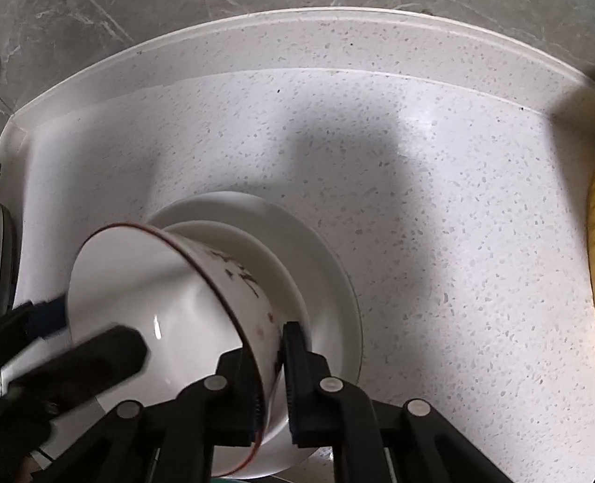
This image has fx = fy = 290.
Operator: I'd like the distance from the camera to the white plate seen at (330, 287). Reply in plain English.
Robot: It's roughly 5.4 in from the lens.
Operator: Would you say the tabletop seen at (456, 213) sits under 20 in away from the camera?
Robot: yep
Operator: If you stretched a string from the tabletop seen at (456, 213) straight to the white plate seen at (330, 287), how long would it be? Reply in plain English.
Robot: Roughly 4.4 in.
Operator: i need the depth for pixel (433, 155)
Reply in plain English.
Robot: Around 7.5 in.
